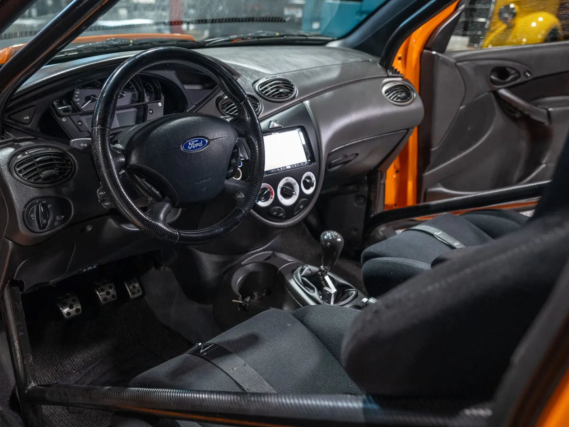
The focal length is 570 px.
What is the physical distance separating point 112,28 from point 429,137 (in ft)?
4.42

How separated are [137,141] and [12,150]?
0.28m

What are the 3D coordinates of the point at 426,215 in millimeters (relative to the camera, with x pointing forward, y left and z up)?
(2152, -528, -6)

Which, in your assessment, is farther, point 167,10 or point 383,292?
point 167,10

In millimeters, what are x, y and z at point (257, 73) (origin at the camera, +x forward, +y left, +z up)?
(1918, 92, 471)

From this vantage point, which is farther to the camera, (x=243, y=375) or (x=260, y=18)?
(x=260, y=18)

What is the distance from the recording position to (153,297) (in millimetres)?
2109

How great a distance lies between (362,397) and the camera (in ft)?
2.34

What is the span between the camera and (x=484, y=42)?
96.4 inches

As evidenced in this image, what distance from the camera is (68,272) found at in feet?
5.06

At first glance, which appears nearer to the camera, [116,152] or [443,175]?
[116,152]

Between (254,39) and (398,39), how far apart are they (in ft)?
1.85

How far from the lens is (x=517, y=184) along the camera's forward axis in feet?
8.07

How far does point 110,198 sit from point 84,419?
84 centimetres

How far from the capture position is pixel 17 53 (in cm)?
108

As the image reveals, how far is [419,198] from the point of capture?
2550 mm

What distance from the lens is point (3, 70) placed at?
3.63 feet

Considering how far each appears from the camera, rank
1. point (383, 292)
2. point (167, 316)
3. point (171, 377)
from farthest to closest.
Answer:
point (167, 316) → point (383, 292) → point (171, 377)

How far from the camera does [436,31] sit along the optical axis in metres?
2.32

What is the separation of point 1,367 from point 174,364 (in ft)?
2.56

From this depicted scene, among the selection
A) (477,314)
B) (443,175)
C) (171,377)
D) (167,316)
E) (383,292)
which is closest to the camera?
(477,314)

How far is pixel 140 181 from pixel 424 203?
1.30m

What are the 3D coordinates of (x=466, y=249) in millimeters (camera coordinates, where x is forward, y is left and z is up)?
(1343, -420, -83)
